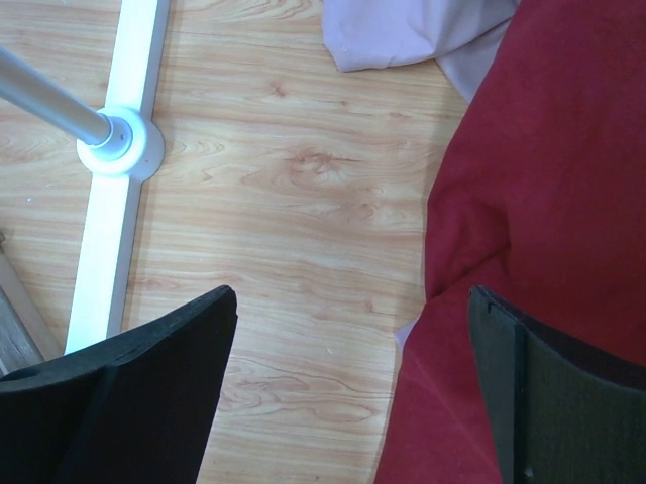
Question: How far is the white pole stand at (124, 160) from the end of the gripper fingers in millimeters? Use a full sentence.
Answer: The gap from the gripper tips to the white pole stand at (124, 160) is around 267mm.

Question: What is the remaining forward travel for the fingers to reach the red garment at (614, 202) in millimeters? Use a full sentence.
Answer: Moving straight along its axis, the tool tip reaches the level of the red garment after 57mm.

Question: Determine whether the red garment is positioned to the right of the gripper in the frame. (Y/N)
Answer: Y.

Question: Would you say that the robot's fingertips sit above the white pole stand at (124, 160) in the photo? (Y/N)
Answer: N.

